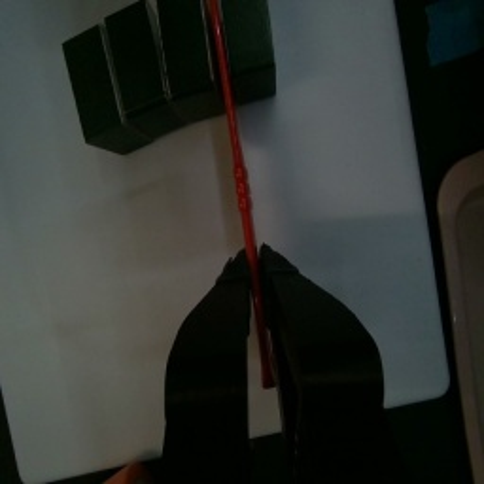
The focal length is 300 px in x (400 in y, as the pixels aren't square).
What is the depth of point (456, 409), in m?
0.164
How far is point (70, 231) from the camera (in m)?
0.180
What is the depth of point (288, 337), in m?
0.085
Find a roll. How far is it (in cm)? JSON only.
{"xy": [142, 74], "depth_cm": 12.7}
